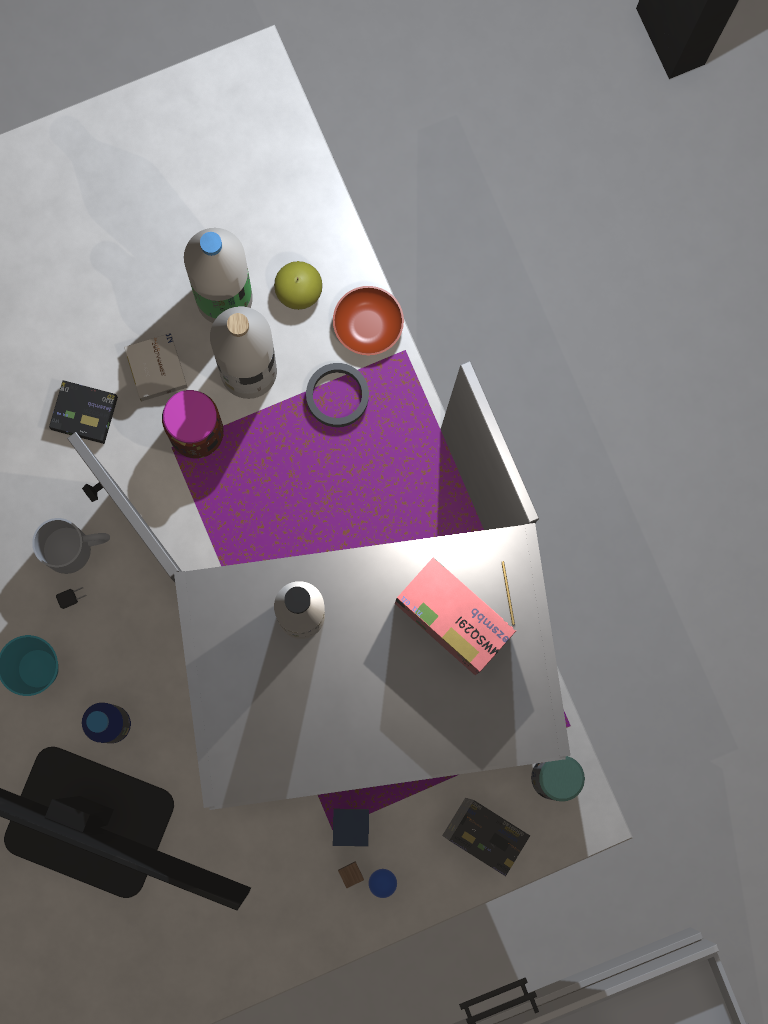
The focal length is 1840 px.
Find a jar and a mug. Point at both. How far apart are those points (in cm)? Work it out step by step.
Jar: at (193, 424), depth ≈ 269.9 cm
Mug: at (64, 545), depth ≈ 280.2 cm
Offset in the image plane ≈ 27.4 cm
Depth offset = 280.2 − 269.9 = 10.3 cm
Straight-line distance = √(offset in the image plane² + depth offset²) = √(27.4² + 10.3²) = 29.3 cm
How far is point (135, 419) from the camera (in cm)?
283.5
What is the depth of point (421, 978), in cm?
363.1
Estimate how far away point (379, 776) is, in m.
2.306
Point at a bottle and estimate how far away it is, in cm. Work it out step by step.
Position in the image: (299, 609)
Opposite edges: (274, 610), (324, 610)
Size in the image = 324 − 274 = 50 px
Actual size ≈ 5.9 cm
Depth = focal length × actual size ÷ size in the image = 1840 × 5.9 ÷ 50 = 217.1 cm
